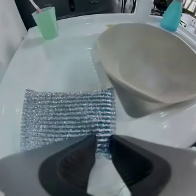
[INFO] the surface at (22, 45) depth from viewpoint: 24.9 cm
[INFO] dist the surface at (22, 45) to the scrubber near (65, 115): 31.2 cm
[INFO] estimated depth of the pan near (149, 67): 29.7 cm
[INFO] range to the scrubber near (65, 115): 12.7 cm
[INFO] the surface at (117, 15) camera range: 31.1 cm
